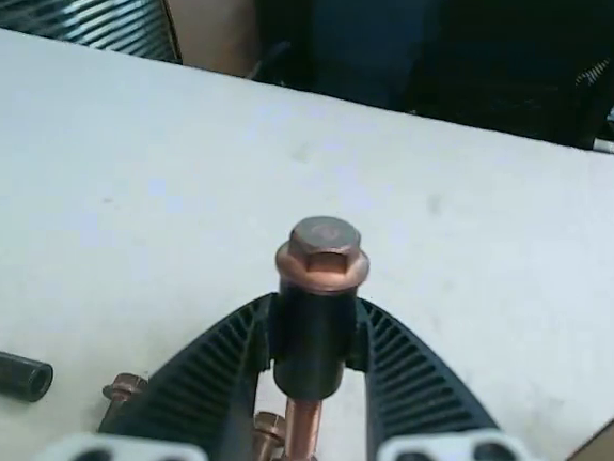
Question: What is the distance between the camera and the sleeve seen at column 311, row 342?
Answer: 12.4 cm

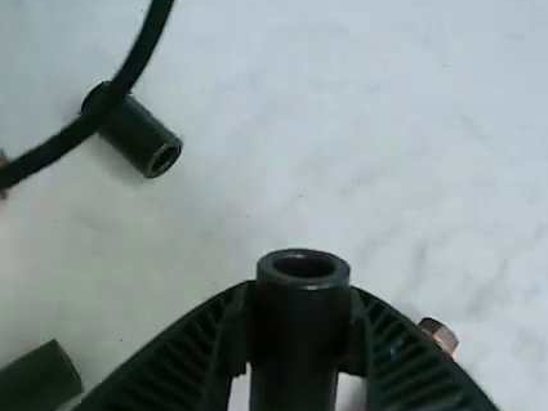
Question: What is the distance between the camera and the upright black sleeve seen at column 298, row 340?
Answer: 12.3 cm

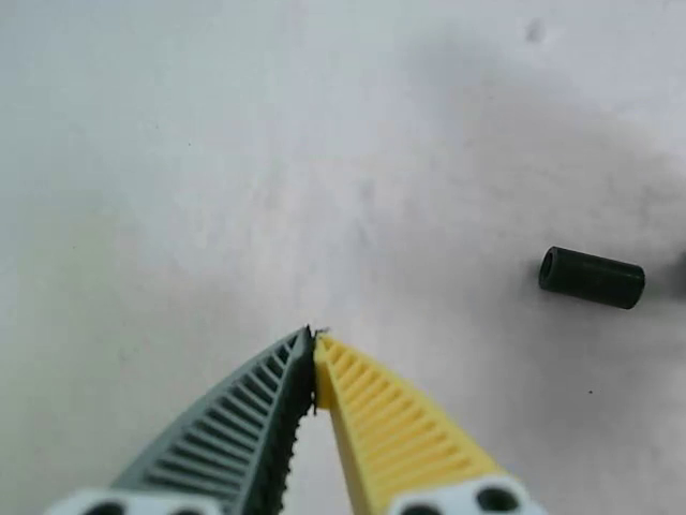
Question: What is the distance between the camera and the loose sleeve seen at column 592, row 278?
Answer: 18.6 cm

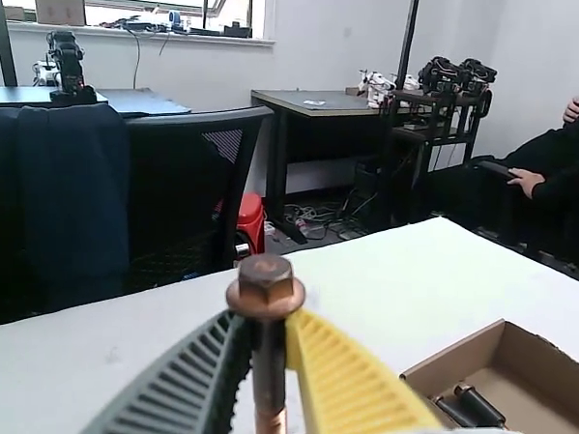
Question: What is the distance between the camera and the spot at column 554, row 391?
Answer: 48.4 cm

